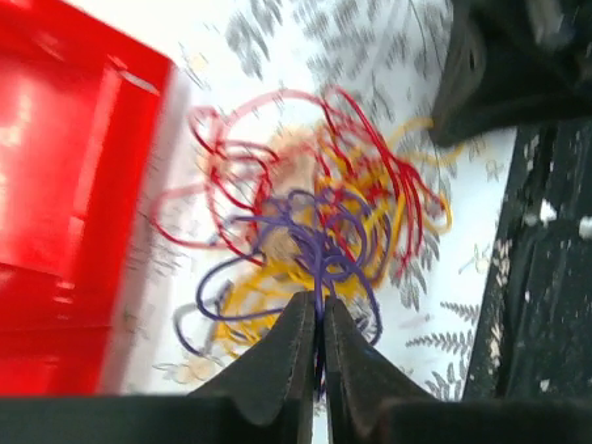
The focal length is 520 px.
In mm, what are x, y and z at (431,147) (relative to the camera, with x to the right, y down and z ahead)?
(70, -38, 264)

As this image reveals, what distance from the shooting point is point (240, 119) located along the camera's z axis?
25.8 centimetres

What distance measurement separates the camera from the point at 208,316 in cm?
26.0

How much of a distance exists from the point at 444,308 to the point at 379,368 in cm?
19.2

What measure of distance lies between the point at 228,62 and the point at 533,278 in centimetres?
19.8

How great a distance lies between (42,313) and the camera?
0.657ft

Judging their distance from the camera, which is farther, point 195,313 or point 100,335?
point 195,313

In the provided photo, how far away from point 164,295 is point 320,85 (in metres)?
0.130

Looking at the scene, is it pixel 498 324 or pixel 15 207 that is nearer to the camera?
pixel 15 207

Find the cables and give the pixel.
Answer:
(309, 222)

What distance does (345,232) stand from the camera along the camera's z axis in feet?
0.844

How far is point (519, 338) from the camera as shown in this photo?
276 mm

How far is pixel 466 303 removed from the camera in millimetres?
268

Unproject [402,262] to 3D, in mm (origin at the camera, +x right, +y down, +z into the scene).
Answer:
(56, 21, 265)

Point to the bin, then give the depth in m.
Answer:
(21, 176), 0.251 m

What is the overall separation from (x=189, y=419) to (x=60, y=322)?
196 mm

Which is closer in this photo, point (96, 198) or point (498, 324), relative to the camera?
point (96, 198)

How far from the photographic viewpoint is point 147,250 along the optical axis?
257mm

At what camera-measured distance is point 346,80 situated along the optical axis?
0.854 feet
